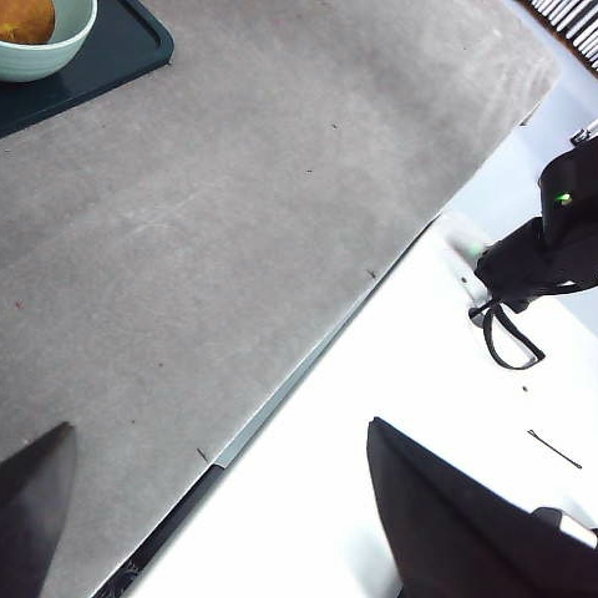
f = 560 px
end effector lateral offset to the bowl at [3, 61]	Left: 14.2 centimeters
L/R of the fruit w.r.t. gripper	Left
